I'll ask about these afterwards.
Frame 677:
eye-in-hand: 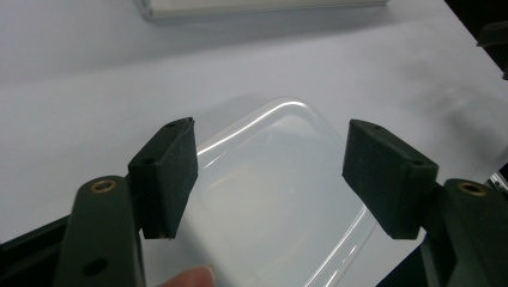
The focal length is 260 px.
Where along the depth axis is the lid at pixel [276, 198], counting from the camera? approx. 15.6cm
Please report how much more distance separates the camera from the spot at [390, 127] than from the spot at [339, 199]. approx. 15.0cm
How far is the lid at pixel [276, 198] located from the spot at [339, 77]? approx. 22.4cm
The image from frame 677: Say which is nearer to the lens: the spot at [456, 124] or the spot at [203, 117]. the spot at [203, 117]
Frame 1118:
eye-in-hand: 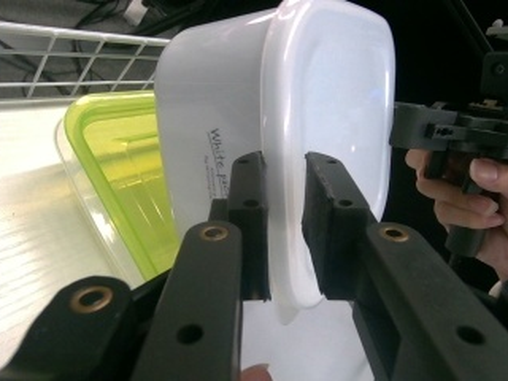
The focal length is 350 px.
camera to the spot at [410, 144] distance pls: approx. 19.2cm
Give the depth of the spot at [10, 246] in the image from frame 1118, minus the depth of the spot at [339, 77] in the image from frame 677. -16.1cm
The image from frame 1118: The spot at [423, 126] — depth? approx. 19.2cm
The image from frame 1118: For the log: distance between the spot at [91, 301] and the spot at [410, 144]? approx. 18.1cm
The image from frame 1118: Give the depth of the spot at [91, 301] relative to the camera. approx. 6.2cm
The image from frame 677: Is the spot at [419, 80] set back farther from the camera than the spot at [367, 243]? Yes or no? yes
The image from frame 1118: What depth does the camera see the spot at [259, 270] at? approx. 8.7cm
